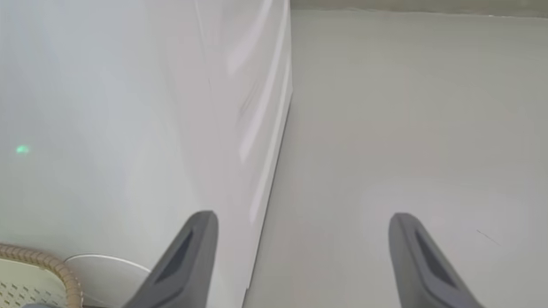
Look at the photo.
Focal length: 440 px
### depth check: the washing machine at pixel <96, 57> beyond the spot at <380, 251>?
no

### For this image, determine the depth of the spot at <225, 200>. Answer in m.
about 0.369 m

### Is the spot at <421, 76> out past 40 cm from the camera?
yes

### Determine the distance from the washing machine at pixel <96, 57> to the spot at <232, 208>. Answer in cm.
about 19.2 cm

